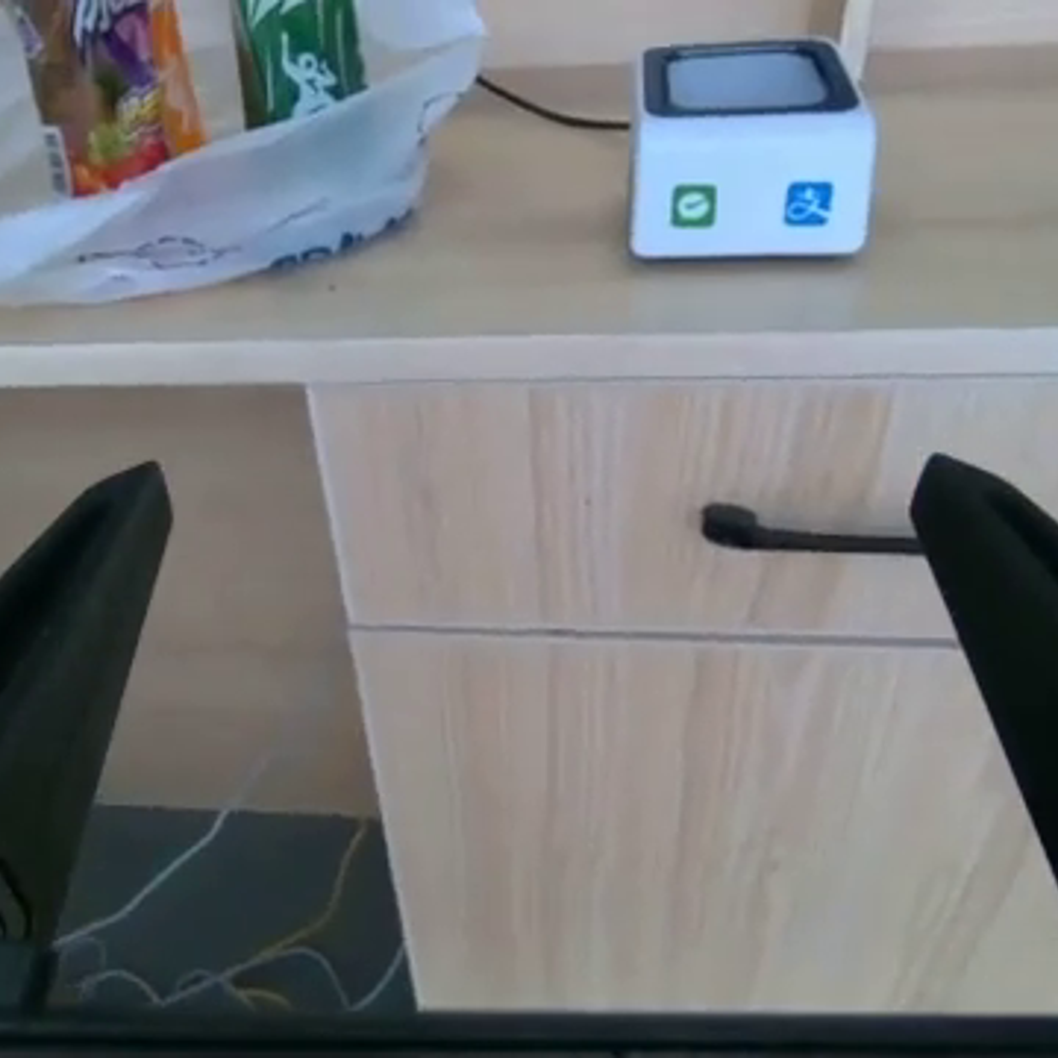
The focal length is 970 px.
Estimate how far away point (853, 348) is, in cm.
35.7
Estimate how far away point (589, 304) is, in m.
0.389
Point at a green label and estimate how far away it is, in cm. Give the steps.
Pixel: (301, 57)
Edge pixels: (243, 63), (360, 52)
Span in pixels = sqrt((360 - 243)^2 + (63 - 52)^2) = 118 px
Actual span: about 5.6 cm
Distance = focal length * actual span / span in pixels = 970 * 5.6 / 118 = 46.0 cm
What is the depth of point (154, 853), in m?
1.296
